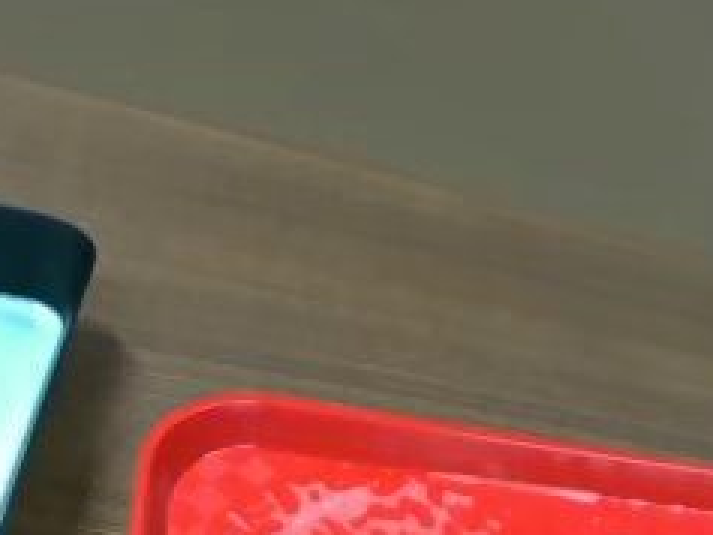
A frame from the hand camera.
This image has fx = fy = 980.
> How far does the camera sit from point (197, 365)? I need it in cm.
40.3 cm
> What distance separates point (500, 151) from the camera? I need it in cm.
62.8 cm
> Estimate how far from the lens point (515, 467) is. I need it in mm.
393 mm
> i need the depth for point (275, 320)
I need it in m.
0.447 m
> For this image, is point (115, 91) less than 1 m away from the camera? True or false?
True
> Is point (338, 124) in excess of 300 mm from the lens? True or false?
True
